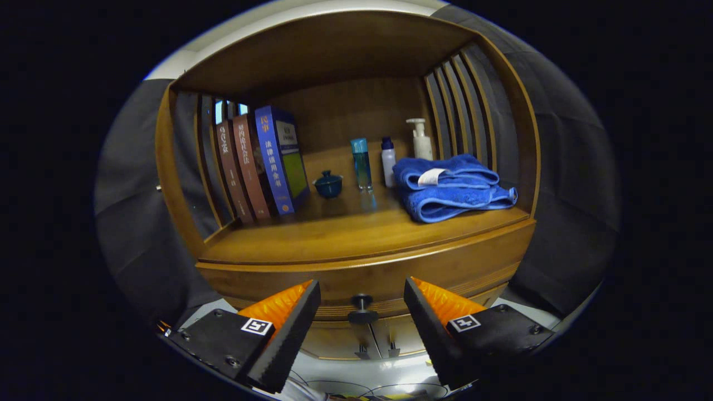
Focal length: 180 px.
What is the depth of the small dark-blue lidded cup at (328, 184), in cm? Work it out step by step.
Actual size ≈ 6.8 cm
Edge pixels: (316, 179), (341, 191)
Apparent size = √((341 - 316)² + (191 - 179)²) = 28 px
Distance from the camera = focal length · actual size / apparent size = 180 · 6.8 / 28 = 43.7 cm
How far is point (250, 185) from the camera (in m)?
0.349
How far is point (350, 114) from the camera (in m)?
0.466
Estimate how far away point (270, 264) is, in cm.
19.4
